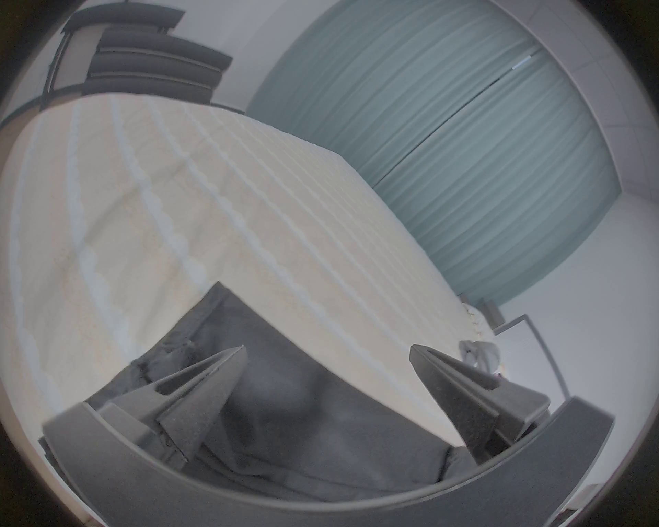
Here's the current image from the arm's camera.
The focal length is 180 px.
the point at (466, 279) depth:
55.7 inches
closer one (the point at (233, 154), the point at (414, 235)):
the point at (233, 154)
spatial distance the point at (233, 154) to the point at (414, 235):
58.5 inches
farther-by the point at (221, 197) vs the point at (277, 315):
1.2 inches
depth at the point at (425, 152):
44.8 inches
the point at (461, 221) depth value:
49.0 inches
